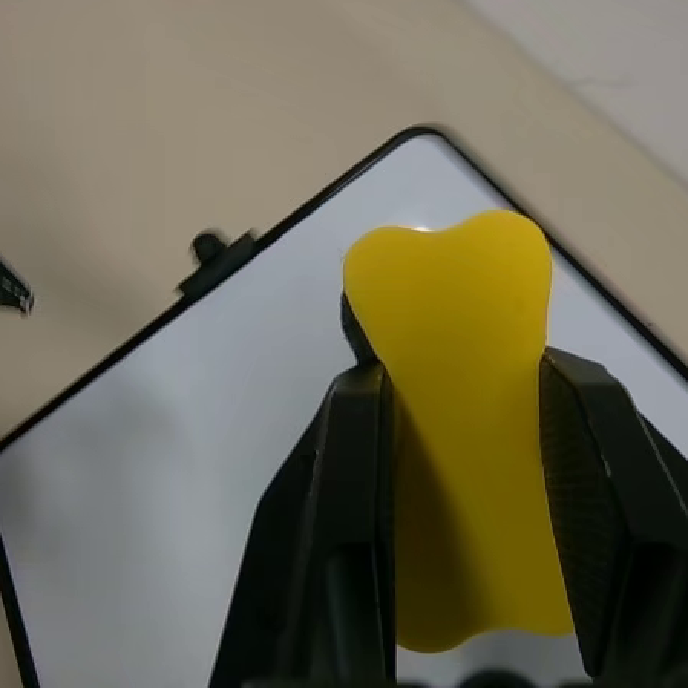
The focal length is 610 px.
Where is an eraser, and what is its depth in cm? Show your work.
Location: (457, 397)
Opposite edges: (442, 230), (494, 630)
Span in the image = √((494 − 442)² + (630 − 230)²) = 403 px
True span ≈ 6.3 cm
Distance from the camera = focal length × true span / span in the image = 610 × 6.3 / 403 = 9.5 cm
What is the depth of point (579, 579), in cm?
7.4
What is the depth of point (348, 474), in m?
0.067
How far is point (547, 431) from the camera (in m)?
0.091
